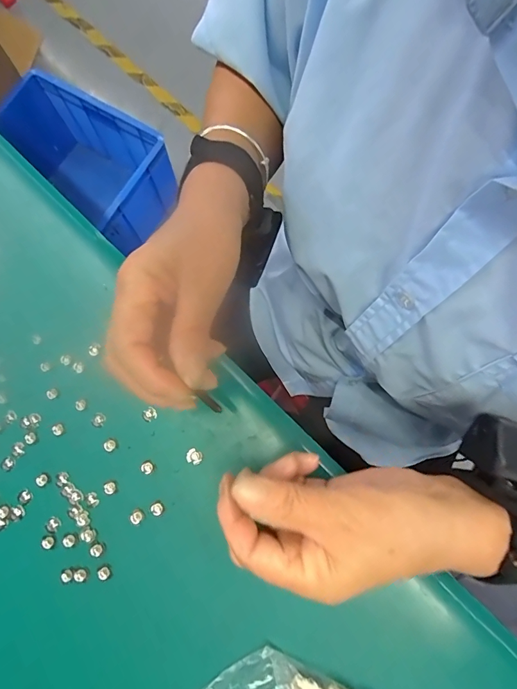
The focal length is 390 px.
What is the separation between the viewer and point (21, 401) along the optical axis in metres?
0.293

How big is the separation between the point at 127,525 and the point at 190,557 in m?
0.049

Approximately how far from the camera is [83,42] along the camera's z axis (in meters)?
1.256

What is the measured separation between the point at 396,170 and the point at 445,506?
0.178 meters

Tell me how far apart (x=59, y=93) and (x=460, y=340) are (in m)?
1.125

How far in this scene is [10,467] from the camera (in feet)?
0.927

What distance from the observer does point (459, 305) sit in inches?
8.48

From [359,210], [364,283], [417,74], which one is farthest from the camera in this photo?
[364,283]

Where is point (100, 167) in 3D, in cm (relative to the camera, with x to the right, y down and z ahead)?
(-46.3, -51.7, 114.9)

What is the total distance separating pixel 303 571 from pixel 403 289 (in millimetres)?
166

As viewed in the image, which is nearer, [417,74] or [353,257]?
[417,74]

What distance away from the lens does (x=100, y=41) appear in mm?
1290

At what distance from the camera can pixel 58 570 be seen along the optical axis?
0.267 m

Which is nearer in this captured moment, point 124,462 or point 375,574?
point 375,574

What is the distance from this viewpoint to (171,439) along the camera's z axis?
281mm

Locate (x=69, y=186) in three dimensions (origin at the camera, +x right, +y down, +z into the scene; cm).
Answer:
(-55.0, -46.1, 114.4)

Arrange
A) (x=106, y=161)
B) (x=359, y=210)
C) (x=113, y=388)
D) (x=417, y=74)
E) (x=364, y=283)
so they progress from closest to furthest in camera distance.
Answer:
(x=417, y=74) < (x=359, y=210) < (x=364, y=283) < (x=113, y=388) < (x=106, y=161)

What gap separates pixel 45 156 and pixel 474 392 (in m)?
1.289

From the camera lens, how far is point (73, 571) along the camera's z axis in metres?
0.265

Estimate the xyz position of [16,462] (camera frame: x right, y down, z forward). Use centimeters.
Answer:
(-17.4, 8.5, 28.2)

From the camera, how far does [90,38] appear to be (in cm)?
127.4

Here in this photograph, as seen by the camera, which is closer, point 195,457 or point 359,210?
point 359,210

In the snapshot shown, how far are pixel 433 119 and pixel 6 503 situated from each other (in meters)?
0.350
